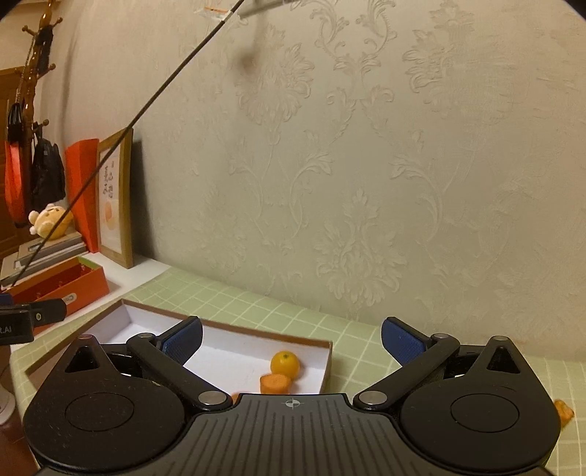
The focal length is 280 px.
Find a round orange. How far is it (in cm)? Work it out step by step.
Pixel: (285, 362)
Edges: (271, 359), (300, 369)
Size in the image = √((300 − 271)² + (369 − 359)²) = 31 px
True size ≈ 3.2 cm
Distance from the camera = focal length × true size / size in the image = 280 × 3.2 / 31 = 28.9 cm
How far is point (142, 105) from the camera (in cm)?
52.1
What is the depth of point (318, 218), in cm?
39.0
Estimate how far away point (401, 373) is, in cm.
6.8
